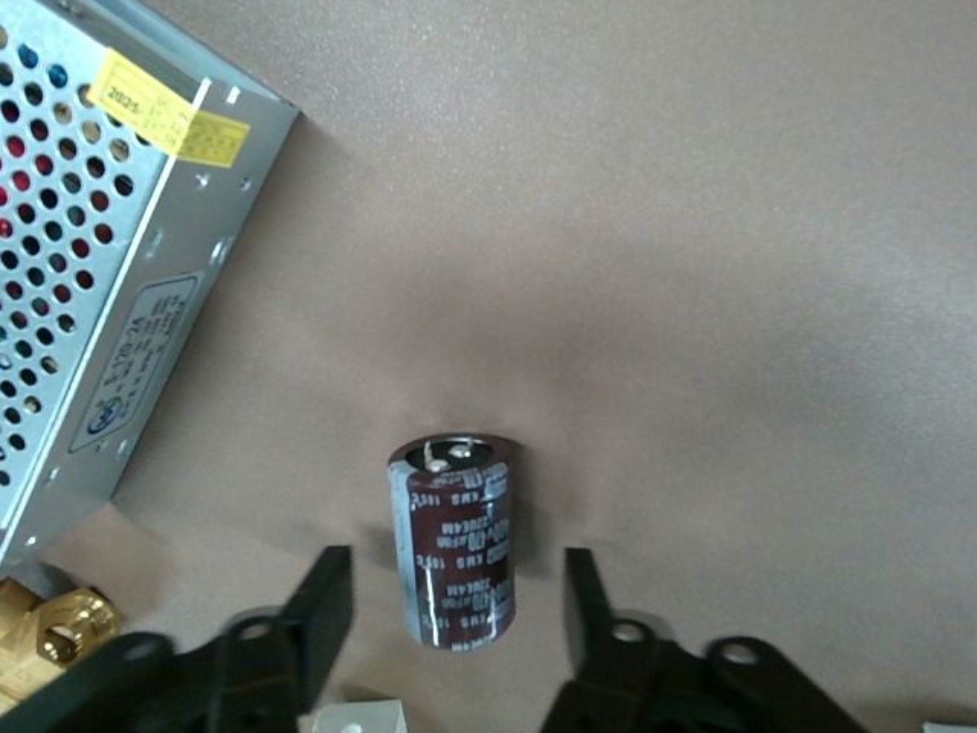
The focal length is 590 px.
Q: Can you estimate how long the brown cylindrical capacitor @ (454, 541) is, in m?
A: 0.052m
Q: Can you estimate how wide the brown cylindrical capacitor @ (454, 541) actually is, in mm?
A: 28mm
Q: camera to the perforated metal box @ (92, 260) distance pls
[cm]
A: 11.5cm
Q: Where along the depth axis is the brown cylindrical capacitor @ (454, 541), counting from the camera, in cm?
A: 13.5cm
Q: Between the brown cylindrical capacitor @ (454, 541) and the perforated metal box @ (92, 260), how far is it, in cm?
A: 9.5cm
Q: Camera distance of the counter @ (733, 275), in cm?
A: 14.0cm
